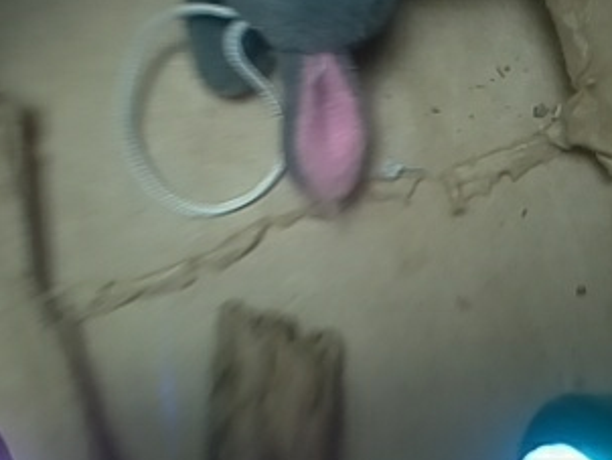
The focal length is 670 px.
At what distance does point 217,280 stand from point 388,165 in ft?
0.123

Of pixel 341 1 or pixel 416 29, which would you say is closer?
pixel 341 1

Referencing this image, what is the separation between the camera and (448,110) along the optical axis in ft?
0.402

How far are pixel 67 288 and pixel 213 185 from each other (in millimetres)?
34

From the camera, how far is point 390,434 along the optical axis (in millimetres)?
121

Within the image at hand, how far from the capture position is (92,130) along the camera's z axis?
4.88 inches

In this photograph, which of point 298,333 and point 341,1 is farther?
point 298,333

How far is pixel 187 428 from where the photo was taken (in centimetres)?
12.2

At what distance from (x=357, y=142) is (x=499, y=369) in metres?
0.048

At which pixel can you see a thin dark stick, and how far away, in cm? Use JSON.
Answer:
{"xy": [106, 432], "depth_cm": 12.2}

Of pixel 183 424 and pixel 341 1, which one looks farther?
pixel 183 424

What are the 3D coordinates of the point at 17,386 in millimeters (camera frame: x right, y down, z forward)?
(-55, 30, 122)

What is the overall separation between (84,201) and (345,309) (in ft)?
0.173

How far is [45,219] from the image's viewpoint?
123mm

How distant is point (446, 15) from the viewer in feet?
0.402

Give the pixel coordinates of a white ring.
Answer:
[155,146]

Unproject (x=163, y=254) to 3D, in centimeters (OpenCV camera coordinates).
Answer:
(-2.6, 0.5, 12.3)

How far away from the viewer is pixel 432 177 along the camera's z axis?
0.401 ft

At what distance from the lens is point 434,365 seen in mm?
122
